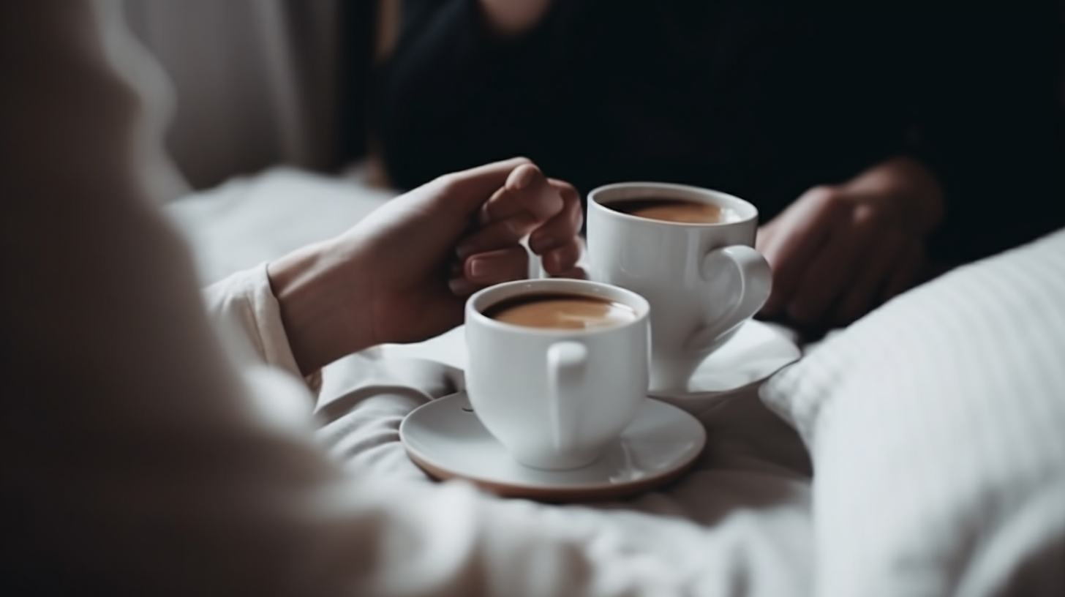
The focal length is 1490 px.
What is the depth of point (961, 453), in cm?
56.9
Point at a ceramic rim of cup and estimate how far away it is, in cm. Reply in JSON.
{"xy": [559, 289], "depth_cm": 70.7}
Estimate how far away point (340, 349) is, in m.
0.820
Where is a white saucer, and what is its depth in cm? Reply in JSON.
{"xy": [502, 475], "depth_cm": 65.8}
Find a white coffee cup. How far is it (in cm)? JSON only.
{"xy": [679, 272], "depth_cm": 75.6}
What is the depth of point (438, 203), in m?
0.819
